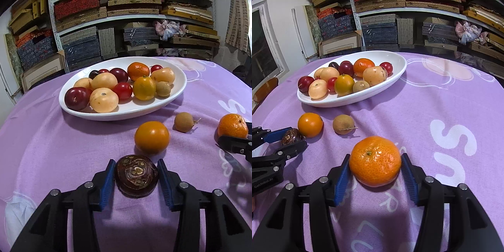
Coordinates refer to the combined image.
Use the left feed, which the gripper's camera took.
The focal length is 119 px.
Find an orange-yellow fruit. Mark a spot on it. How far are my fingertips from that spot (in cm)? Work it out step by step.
Where the fingertips would meet: pixel (136, 162), depth ≈ 13.1 cm
Orange-yellow fruit: pixel (152, 137), depth ≈ 11.4 cm
Forward = object depth - fingertip depth = 11.4 - 13.1 = -1.7 cm
Right of the fingertips ≈ 1.5 cm
Down from the fingertips ≈ -2.9 cm
Total distance = √(forward² + right² + down²) = √((-1.7)² + 1.5² + (-2.9)²) = 3.7 cm
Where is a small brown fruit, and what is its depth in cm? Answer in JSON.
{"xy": [184, 122], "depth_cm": 14.1}
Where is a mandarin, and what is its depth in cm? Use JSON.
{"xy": [232, 126], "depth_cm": 11.3}
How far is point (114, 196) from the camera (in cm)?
10.6
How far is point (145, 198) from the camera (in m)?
0.103
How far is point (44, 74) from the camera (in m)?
0.882
